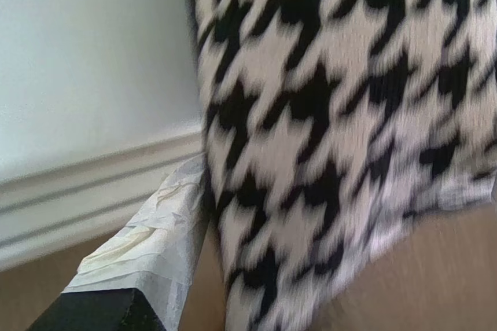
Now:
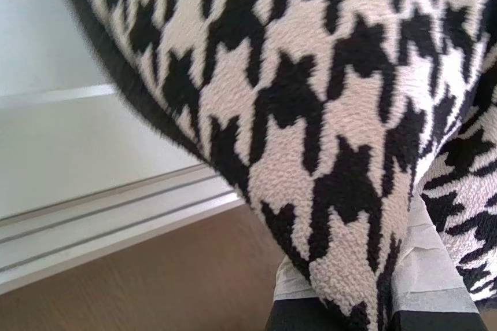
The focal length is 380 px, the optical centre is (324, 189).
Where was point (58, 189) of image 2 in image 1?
[94, 133]
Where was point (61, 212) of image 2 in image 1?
[98, 161]
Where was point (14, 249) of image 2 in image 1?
[47, 201]
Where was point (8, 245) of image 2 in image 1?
[41, 196]
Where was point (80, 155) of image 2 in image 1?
[118, 93]
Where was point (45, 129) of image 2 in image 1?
[78, 57]
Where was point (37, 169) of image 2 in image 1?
[71, 107]
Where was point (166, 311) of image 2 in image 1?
[204, 270]
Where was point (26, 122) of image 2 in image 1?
[57, 47]
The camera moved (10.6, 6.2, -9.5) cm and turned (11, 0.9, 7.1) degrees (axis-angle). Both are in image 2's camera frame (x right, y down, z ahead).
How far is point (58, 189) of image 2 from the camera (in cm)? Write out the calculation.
Same point in image 1: (94, 133)
Lens distortion: small
With the camera's turn undone = (94, 133) rotated by (-11, -0.9, -7.1) degrees = (86, 235)
Disparity in y = 235 − 189 = 46 px
Pixels from centre = 235 − 189 = 46 px
Depth = (focal length × move down − pixels from centre × move ahead) / disparity = (380 × 6.2 − 46 × (-9.5)) / 46 = (2356 − (-437)) / 46 = 2793 / 46 = 60.7 cm
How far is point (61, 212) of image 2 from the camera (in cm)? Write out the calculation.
Same point in image 1: (98, 161)
Lens distortion: small
With the camera's turn undone = (98, 161) rotated by (-11, -0.9, -7.1) degrees = (90, 263)
Disparity in y = 263 − 212 = 51 px
Pixels from centre = 263 − 189 = 74 px
Depth = (focal length × move down − pixels from centre × move ahead) / disparity = (380 × 6.2 − 74 × (-9.5)) / 51 = (2356 − (-703)) / 51 = 3059 / 51 = 60.0 cm
